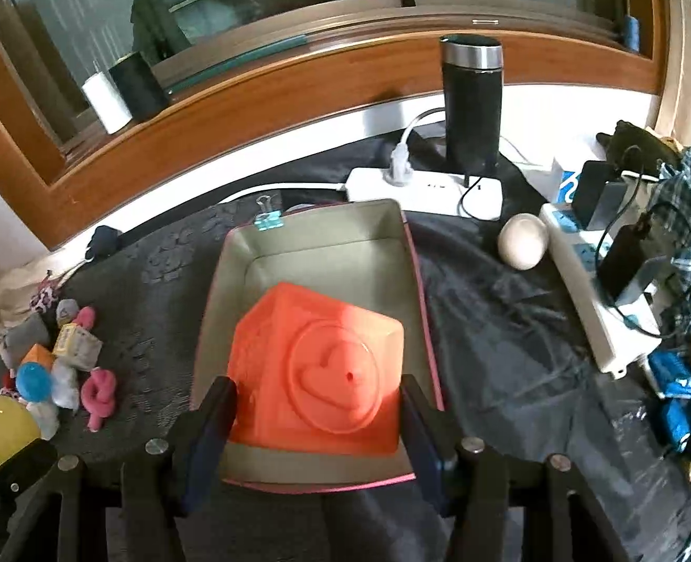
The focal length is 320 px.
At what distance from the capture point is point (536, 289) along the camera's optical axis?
272mm

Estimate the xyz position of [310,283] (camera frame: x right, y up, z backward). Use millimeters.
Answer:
(-35, -3, -324)

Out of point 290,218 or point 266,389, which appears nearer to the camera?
point 266,389

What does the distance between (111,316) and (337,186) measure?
35.5cm

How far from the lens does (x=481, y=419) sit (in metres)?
0.217

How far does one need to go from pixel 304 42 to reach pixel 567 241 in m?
0.444

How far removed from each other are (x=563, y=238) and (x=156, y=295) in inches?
18.56

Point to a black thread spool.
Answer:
(139,80)

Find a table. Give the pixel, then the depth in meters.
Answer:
(503, 308), 0.268 meters

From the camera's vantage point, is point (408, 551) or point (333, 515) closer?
point (408, 551)

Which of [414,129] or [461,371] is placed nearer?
[461,371]

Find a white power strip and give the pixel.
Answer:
[425,190]

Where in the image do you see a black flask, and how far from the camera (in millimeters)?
(472,104), 282 millimeters

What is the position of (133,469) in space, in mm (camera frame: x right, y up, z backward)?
(-50, -45, -55)

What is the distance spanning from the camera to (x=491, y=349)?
0.248 meters

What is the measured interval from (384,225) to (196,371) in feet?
0.748

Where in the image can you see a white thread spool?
(108, 93)

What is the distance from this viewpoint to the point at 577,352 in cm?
22.8

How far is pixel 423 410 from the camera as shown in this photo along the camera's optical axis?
0.302 ft

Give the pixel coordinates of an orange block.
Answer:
(320, 377)

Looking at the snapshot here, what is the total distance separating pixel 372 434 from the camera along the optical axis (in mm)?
93

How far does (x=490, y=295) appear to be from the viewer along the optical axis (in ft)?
0.911

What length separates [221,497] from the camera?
0.207 metres
